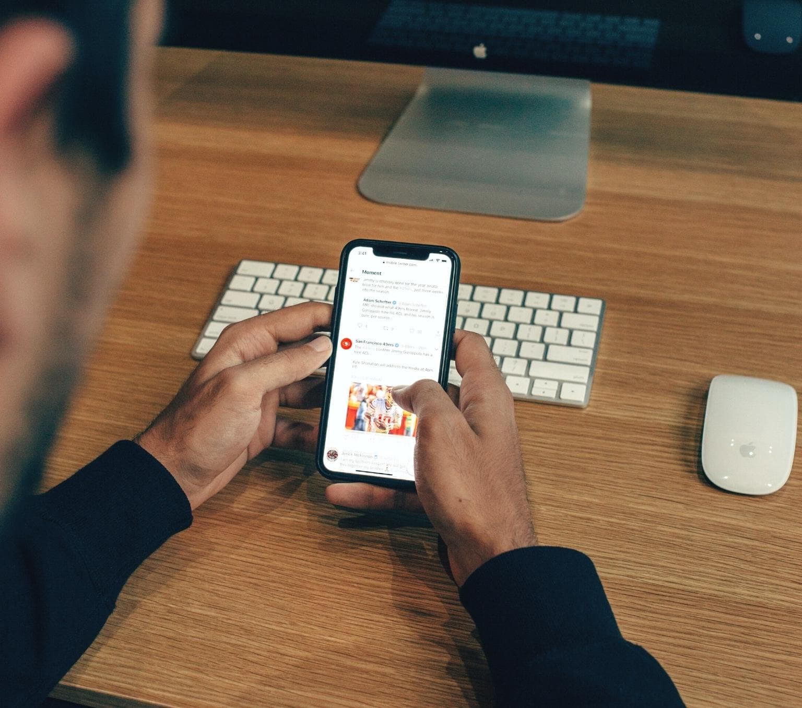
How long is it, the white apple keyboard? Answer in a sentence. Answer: Lengthwise, the white apple keyboard comes in at around 26.9 centimeters.
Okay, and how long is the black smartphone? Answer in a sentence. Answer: In the real world, the longest dimension of the black smartphone is about 15.7 centimeters.
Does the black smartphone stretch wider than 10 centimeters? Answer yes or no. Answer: No
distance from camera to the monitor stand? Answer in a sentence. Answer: The monitor stand appears at a camera distance of 99.4 centimeters.
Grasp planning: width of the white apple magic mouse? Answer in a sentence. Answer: Edge to edge, the white apple magic mouse spans 6.0 centimeters.
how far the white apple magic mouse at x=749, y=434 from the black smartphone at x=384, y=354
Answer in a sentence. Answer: The 3D distance between the white apple magic mouse at x=749, y=434 and the black smartphone at x=384, y=354 comes to 23.8 centimeters.
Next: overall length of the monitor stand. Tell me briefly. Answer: Physically, the monitor stand is about 19.3 centimeters in length.
